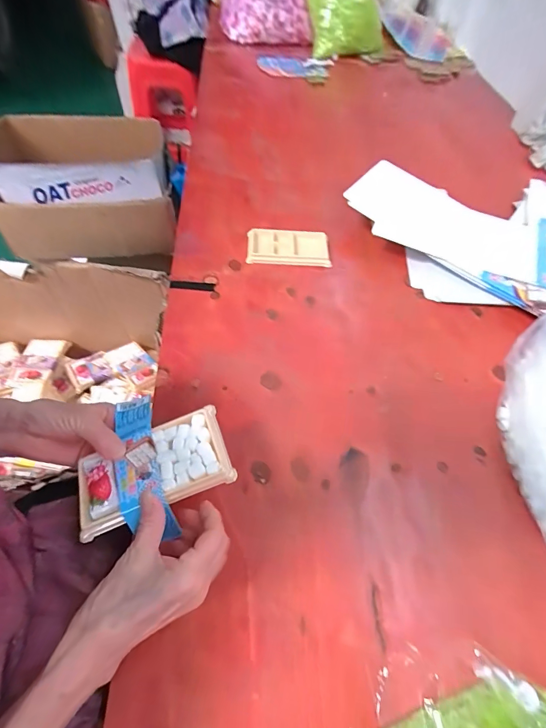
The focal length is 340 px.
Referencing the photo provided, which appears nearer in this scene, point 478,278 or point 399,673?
point 399,673

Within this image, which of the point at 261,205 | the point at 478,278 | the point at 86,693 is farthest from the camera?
the point at 261,205

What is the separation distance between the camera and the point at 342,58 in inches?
49.98

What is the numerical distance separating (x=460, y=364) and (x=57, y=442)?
0.494 metres

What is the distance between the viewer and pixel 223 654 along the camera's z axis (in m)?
0.275

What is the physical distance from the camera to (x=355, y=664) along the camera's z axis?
27.0 centimetres

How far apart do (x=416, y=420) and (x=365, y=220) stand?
0.370 metres

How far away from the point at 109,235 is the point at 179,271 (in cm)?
101.7

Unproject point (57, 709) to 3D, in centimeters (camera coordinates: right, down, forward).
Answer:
(-13.8, 22.3, 20.8)

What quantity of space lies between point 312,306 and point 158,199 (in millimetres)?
1055

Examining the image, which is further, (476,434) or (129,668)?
(476,434)

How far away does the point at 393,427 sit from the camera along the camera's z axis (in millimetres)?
414

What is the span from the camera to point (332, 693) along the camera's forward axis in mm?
259

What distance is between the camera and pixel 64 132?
1.466m

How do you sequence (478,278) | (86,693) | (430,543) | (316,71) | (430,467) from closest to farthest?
(86,693) → (430,543) → (430,467) → (478,278) → (316,71)

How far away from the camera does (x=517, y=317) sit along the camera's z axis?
0.514 metres

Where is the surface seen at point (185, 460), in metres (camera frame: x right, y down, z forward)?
(-0.078, 0.089, 0.310)

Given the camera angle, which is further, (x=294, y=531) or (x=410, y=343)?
(x=410, y=343)

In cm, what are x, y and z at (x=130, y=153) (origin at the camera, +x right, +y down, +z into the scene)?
(-51.7, -76.1, 139.4)

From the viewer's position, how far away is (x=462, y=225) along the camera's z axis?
0.647 metres

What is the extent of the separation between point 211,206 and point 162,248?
81.7 centimetres

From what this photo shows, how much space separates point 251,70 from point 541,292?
1175 mm

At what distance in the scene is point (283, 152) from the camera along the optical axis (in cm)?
83.8
